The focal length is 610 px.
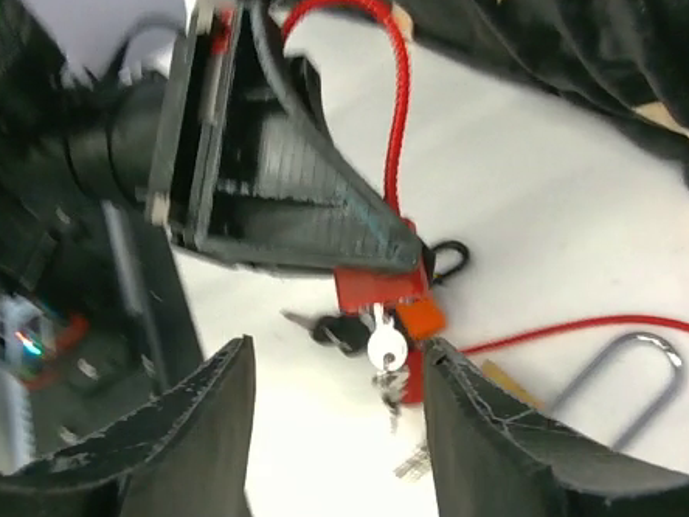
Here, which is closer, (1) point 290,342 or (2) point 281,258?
(2) point 281,258

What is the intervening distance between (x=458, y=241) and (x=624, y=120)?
14.2 centimetres

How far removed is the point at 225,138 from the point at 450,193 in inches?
10.52

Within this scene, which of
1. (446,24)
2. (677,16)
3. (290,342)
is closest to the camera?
(677,16)

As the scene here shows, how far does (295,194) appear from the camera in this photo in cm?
23.1

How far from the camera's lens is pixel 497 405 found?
0.322 feet

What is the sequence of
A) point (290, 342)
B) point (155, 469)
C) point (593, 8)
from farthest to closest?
1. point (290, 342)
2. point (593, 8)
3. point (155, 469)

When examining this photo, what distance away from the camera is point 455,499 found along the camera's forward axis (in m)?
0.105

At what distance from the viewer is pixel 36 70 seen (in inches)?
9.69

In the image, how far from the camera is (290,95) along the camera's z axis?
23.1 centimetres

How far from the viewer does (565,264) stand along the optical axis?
0.406m

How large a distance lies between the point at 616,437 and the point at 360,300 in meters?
0.213

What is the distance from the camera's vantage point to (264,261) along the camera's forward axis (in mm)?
225

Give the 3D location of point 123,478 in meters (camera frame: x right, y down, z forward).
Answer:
(-0.024, 0.024, 0.065)

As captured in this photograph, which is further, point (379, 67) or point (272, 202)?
point (379, 67)

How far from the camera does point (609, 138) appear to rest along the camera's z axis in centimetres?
44.2

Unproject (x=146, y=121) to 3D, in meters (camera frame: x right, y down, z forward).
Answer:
(-0.079, -0.055, 0.245)

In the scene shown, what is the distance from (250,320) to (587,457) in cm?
40.5

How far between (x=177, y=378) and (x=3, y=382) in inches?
6.63

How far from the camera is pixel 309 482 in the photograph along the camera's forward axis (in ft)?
1.282

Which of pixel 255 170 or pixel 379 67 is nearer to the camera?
pixel 255 170

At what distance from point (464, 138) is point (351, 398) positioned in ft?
0.732

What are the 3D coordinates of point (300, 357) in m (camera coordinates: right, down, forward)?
(-0.032, 0.072, 0.437)
